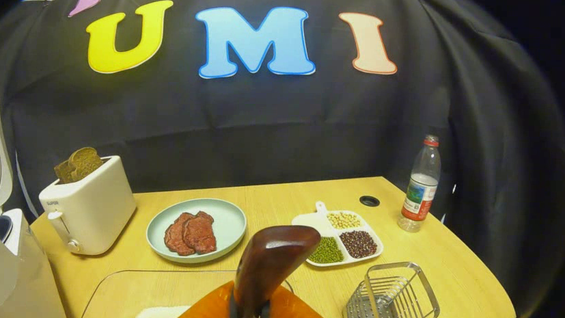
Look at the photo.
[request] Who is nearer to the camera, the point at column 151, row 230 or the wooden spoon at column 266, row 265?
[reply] the wooden spoon at column 266, row 265
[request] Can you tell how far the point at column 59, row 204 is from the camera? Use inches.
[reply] ~8.7 inches
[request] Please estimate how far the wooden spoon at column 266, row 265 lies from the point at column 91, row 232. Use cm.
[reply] ~41.2 centimeters
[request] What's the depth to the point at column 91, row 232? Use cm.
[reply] ~26.9 centimeters
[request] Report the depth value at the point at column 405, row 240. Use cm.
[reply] ~36.7 centimeters
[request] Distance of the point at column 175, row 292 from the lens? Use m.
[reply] ~0.238 meters
